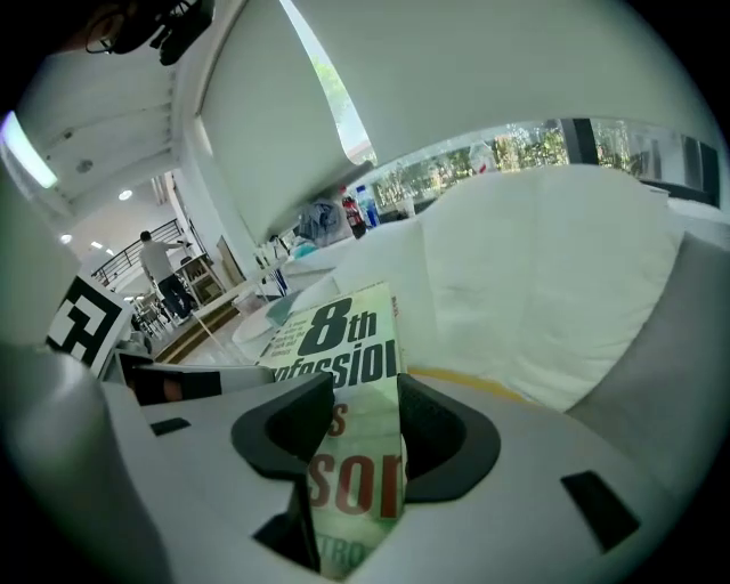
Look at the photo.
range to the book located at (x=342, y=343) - 0.138 meters
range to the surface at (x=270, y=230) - 1.401 meters
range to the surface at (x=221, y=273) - 2.458 meters
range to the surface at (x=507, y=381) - 0.211 meters
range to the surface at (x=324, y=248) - 0.953 meters
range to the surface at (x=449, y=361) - 0.290 meters
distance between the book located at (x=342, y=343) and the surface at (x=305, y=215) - 0.974 meters
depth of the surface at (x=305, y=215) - 0.928 meters
